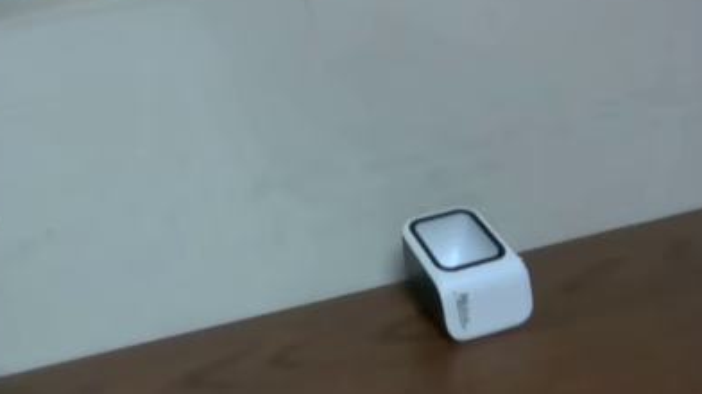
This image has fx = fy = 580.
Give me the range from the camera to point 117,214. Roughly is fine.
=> Somewhere near 0.60m.
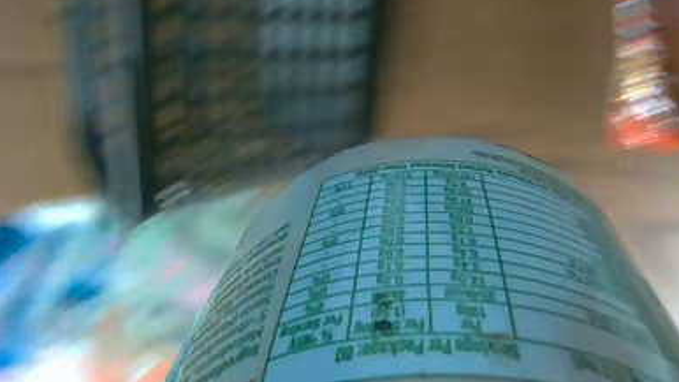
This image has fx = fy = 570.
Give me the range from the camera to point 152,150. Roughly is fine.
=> Somewhere near 0.50m.
